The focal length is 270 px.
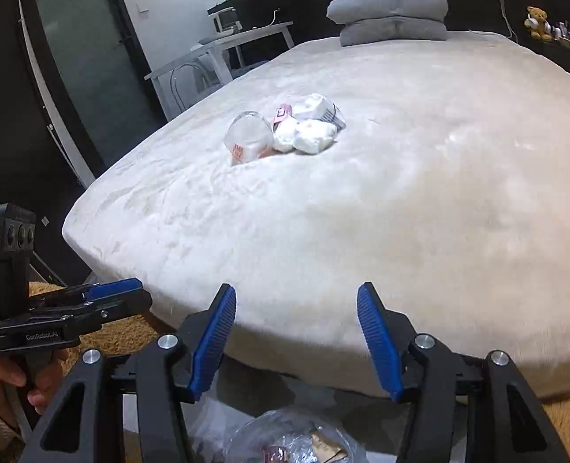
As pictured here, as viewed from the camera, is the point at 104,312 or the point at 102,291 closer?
the point at 104,312

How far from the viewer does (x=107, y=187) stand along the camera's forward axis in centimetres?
51.8

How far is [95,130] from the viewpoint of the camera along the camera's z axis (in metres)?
1.18

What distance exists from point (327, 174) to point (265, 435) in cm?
53.2

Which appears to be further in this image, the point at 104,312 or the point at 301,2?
the point at 301,2

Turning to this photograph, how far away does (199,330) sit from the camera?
8.6 centimetres

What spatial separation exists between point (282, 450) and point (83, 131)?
164.7 cm

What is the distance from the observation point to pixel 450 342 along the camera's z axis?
0.16 meters

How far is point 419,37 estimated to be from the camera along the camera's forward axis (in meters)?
1.01

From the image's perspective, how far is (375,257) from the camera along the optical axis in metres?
0.22

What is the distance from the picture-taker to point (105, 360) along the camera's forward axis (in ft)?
0.21

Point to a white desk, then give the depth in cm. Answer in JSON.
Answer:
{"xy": [218, 50], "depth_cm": 109.4}

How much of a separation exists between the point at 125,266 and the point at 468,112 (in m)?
0.57

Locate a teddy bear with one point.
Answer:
(538,22)

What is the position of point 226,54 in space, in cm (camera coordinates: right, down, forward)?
(-50.1, -147.0, 188.1)

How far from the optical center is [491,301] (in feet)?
0.51

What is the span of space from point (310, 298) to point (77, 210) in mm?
607

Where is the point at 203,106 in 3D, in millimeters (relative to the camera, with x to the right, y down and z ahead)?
(-276, -418, 815)

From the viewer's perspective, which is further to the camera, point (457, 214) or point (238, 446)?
point (238, 446)
